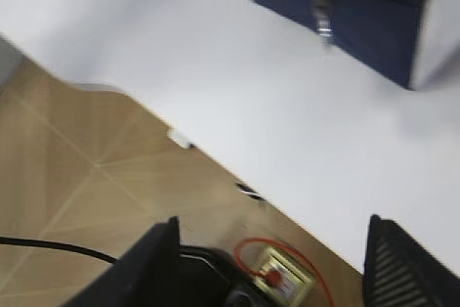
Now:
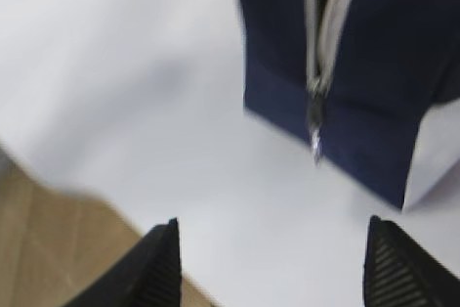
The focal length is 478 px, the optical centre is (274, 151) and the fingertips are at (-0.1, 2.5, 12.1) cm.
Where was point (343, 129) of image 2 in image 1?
[351, 14]
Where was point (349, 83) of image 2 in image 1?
out of view
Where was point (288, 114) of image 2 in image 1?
[292, 2]
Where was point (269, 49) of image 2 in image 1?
out of view
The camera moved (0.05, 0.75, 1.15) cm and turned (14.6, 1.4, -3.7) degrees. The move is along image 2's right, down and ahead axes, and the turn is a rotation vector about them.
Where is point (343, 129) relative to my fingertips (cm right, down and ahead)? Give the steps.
Same point in image 1: (351, 14)
Lens distortion: small, but there's too little parallax to triangulate reliably
Depth by eye ≈ 27.8 cm
Right of the camera = (x - centre x) * depth / focal length = (343 - 274) * 27.8 / 478 = 4.0 cm
Down from the camera = (y - centre y) * depth / focal length = (129 - 151) * 27.8 / 478 = -1.3 cm
Offset = (right, down, depth) - fingertips = (4.0, -1.3, 27.8) - (-0.1, 2.5, 12.1) = (4.1, -3.8, 15.7) cm
Would the fingertips close on that exact spot? no
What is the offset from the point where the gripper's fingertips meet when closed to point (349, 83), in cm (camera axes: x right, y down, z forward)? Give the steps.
Same point in image 1: out of view, so can't triangulate
Depth by eye ≈ 23.9 cm
Right of the camera = (x - centre x) * depth / focal length = (349 - 274) * 23.9 / 478 = 3.8 cm
Down from the camera = (y - centre y) * depth / focal length = (83 - 151) * 23.9 / 478 = -3.4 cm
Offset = (right, down, depth) - fingertips = (3.8, -3.4, 23.9) - (-0.1, 2.5, 12.1) = (3.9, -5.9, 11.8) cm
Would the fingertips close on that exact spot? no
